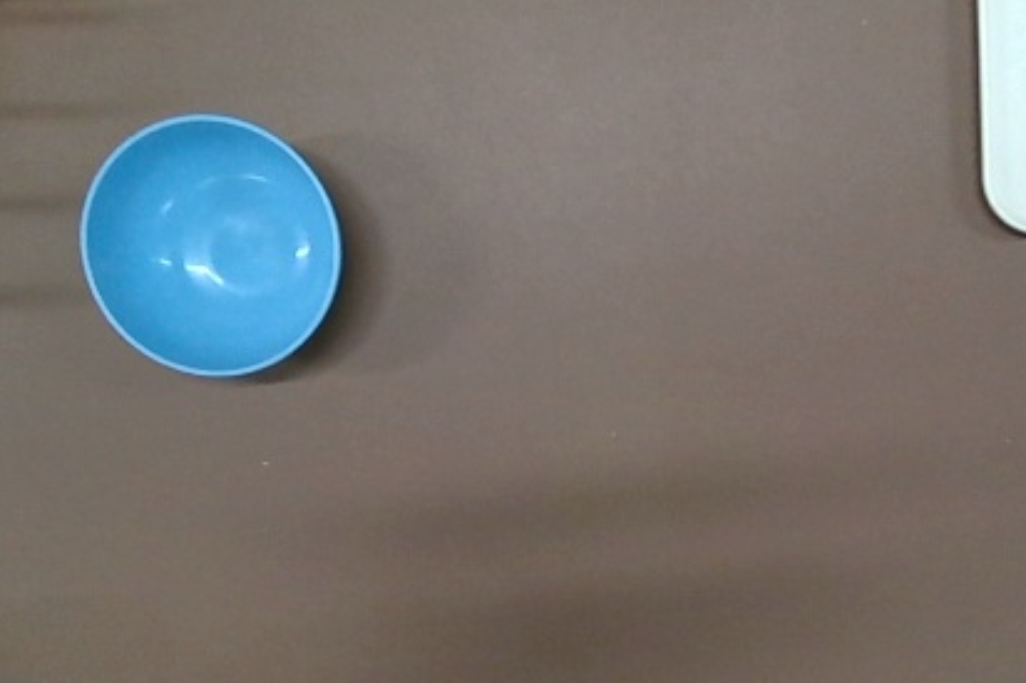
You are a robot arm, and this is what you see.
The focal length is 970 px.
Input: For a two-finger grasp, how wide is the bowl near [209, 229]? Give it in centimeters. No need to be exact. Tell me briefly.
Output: To fit around the bowl near [209, 229], the fingers should spread 13 cm.
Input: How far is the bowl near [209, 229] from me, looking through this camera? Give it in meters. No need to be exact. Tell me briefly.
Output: Measured from the camera, the bowl near [209, 229] is 0.53 m away.
